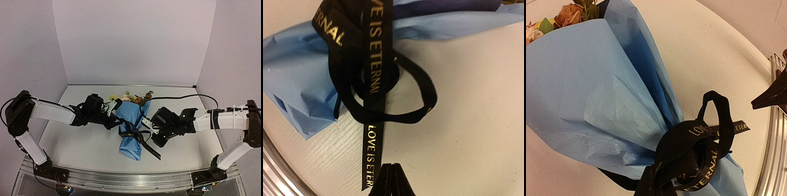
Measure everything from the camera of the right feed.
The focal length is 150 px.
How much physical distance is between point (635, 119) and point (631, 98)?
1.7 centimetres

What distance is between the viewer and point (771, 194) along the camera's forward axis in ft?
0.68

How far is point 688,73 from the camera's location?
0.29 m

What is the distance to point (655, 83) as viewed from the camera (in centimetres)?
16.8

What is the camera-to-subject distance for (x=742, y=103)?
1.003 ft

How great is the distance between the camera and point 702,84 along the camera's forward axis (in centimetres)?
29.0

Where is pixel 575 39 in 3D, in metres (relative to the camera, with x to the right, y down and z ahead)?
(-0.077, -0.055, 0.120)

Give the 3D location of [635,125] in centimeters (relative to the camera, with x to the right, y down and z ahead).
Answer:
(-1.6, 2.2, 11.5)

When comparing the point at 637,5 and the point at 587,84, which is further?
the point at 637,5

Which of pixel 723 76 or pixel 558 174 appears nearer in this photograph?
pixel 558 174

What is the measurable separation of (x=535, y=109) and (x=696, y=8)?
55.2 centimetres

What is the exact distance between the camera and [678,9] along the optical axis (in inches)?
16.24

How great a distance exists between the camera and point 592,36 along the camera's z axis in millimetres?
127

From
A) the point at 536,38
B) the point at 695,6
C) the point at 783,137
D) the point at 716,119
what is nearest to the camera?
the point at 536,38

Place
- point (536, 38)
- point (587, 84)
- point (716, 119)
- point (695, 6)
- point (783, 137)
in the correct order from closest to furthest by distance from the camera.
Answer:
point (587, 84), point (536, 38), point (716, 119), point (783, 137), point (695, 6)

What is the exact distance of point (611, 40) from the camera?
135mm

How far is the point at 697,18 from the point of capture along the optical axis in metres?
0.42

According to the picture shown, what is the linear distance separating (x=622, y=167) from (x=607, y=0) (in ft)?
0.81

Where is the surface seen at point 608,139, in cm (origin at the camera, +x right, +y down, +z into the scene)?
(-3.9, 3.3, 11.6)

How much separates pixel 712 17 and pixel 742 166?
0.49 m

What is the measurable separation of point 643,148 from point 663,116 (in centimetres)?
4.6

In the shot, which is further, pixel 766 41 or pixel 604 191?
pixel 766 41

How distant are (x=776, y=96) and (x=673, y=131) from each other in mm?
150
